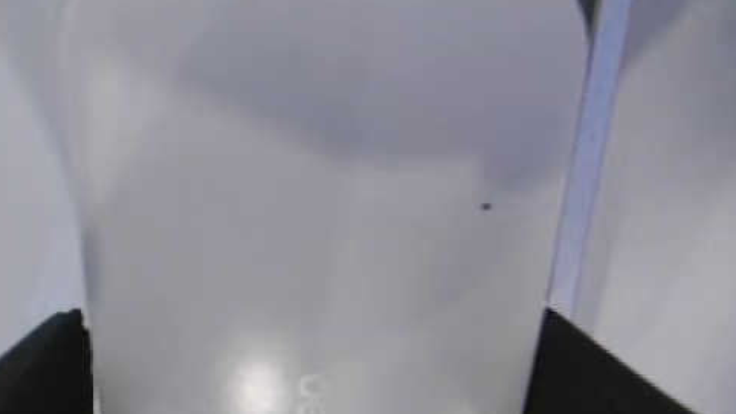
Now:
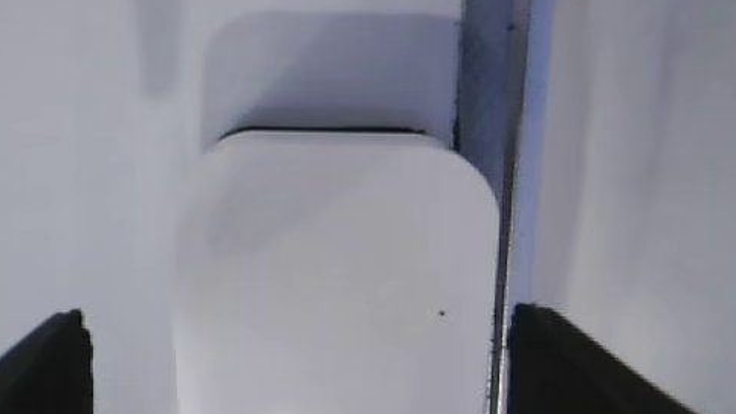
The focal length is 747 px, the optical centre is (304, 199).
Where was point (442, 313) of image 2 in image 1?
[486, 207]
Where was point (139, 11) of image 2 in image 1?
out of view
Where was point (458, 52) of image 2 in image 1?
out of view
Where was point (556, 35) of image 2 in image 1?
out of view
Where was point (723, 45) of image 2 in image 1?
out of view
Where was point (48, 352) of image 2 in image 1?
on the gripper
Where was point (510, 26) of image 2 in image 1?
out of view
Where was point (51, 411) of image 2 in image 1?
on the gripper
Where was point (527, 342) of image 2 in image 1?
on the gripper
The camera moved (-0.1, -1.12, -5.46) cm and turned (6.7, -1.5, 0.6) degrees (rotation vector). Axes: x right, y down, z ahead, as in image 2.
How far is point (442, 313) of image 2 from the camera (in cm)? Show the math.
Match in image 1: (486, 207)
Lens distortion: small
Without the rotation = (486, 207) rotated by (-6.7, 1.5, -0.6) degrees = (509, 293)
Parallax in x = 509 - 442 = 67 px
Pixels from centre = 509 - 304 = 205 px
Depth = (focal length * move right - pixels from centre * move ahead) / parallax = (747 * (-0.1) - 205 * (-5.46)) / 67 = (-74.7 - (-1119.3)) / 67 = 1044.6 / 67 = 15.6 cm
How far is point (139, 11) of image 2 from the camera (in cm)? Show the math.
Match in image 1: out of view, so can't triangulate
Depth by eye ≈ 15.7 cm
